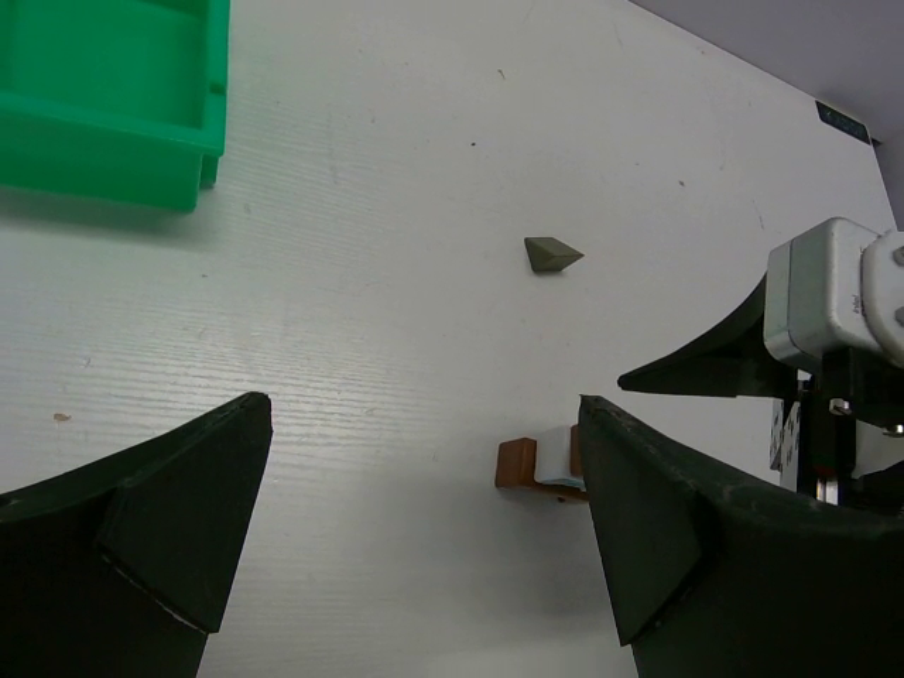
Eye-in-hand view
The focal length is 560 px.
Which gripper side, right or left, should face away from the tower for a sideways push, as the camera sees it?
Left
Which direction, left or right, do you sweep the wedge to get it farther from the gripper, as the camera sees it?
Right
